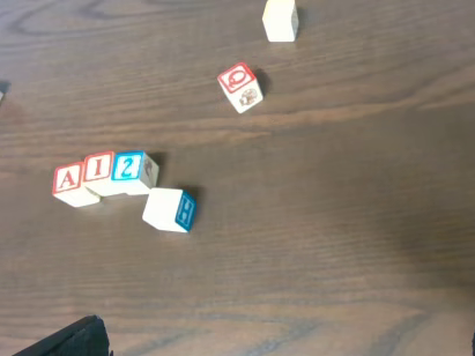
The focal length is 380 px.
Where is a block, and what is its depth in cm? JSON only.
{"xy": [169, 212], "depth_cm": 31.6}
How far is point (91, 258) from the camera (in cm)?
34.9
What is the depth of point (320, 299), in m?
0.29
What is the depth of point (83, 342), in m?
0.09
